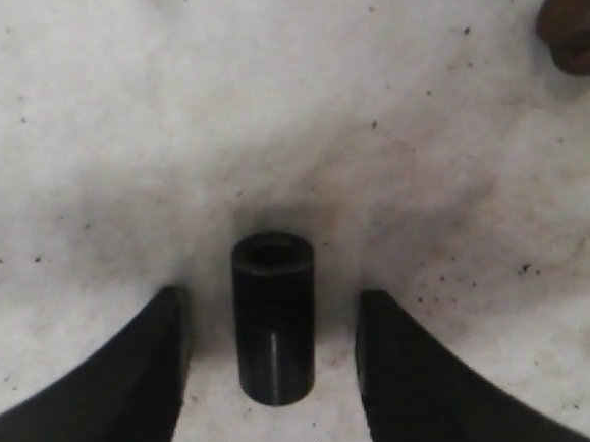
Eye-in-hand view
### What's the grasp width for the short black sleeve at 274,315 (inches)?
around 0.7 inches

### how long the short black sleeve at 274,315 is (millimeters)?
around 39 millimeters

